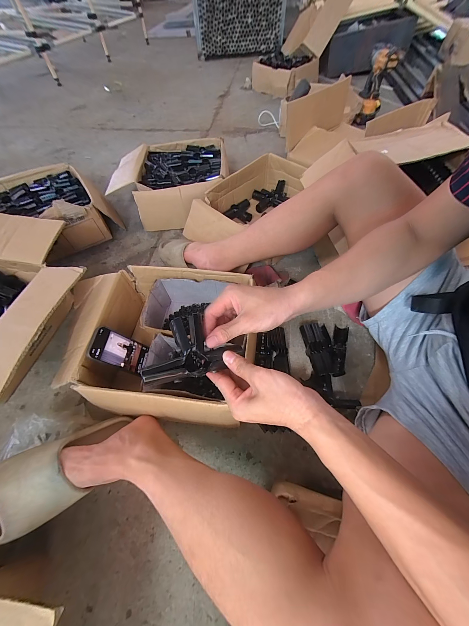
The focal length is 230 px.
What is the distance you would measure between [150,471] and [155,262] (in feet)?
1.97

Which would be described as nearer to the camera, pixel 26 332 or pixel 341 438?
pixel 341 438

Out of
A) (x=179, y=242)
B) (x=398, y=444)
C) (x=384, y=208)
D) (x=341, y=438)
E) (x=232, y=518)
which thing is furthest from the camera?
(x=179, y=242)

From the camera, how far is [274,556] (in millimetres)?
248

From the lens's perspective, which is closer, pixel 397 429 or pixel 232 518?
pixel 232 518

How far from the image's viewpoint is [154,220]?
2.706 ft

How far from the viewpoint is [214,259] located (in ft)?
2.00

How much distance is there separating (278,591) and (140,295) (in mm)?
610

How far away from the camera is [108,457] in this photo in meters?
0.37

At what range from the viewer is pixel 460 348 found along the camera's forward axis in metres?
0.33

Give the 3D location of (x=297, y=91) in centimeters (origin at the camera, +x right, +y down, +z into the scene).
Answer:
(29.8, -104.6, 109.9)

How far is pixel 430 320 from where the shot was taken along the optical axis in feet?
1.33

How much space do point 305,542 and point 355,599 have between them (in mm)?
64

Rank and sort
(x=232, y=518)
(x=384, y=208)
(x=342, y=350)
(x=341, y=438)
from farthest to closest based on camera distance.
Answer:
(x=342, y=350), (x=384, y=208), (x=232, y=518), (x=341, y=438)

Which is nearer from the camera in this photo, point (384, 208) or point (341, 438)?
point (341, 438)

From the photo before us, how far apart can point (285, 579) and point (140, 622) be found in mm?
309

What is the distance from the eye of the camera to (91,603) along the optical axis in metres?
0.37

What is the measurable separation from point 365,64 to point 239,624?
2.65 meters

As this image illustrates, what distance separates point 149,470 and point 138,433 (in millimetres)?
75

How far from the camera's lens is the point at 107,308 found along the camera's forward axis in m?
0.52

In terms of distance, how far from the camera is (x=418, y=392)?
14.89 inches

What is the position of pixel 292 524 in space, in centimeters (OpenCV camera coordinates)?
(7.1, 25.7, 28.3)

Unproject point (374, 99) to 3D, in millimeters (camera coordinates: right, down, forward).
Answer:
(703, -1069, 1166)
